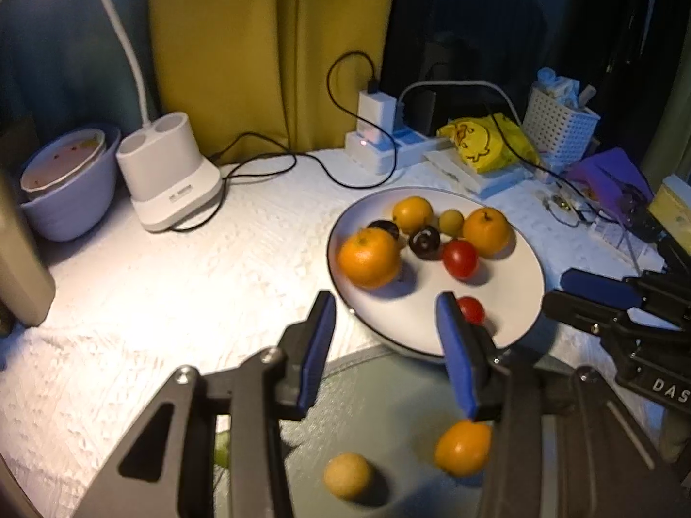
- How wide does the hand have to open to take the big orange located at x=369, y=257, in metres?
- 0.046 metres
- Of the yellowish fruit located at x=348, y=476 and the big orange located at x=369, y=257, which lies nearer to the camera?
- the yellowish fruit
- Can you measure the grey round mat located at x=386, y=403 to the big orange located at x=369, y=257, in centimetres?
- 9.7 centimetres
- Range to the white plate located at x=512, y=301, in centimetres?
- 22.1 centimetres
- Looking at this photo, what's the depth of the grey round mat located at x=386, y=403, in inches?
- 6.3 inches
